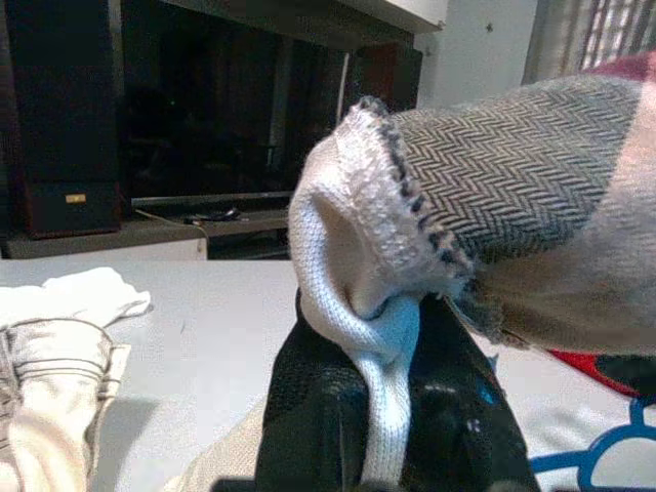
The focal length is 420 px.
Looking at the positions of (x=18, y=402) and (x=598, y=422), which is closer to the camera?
(x=18, y=402)

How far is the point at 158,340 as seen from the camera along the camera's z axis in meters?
0.496

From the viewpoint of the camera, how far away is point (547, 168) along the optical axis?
0.189 ft

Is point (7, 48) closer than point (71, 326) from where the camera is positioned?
No

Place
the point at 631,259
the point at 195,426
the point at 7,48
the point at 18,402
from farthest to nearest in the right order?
the point at 7,48 → the point at 195,426 → the point at 18,402 → the point at 631,259

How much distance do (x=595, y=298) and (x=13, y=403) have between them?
0.324 meters

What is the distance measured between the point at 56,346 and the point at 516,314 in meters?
0.294

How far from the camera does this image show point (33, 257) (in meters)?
1.190

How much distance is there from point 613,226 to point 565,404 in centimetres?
43.9

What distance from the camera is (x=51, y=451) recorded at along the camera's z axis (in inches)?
9.48

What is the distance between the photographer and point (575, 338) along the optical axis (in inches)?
2.83

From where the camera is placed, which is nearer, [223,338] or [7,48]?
[223,338]

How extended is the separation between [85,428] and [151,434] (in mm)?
94

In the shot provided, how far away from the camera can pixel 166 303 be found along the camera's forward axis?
23.91 inches

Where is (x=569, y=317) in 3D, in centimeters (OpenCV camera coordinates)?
(3.7, 1.1, 6.7)

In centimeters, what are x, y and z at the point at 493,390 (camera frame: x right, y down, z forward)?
(2.5, 2.3, 6.6)

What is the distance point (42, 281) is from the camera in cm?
64.9

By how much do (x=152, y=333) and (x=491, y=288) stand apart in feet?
1.733

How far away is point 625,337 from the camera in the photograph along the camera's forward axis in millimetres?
67

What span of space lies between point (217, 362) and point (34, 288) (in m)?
0.273

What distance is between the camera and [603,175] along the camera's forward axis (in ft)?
0.185

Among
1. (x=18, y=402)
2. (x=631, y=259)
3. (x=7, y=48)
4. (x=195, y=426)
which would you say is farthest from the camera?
(x=7, y=48)

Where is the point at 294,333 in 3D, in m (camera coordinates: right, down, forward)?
(-0.007, 0.014, 0.068)
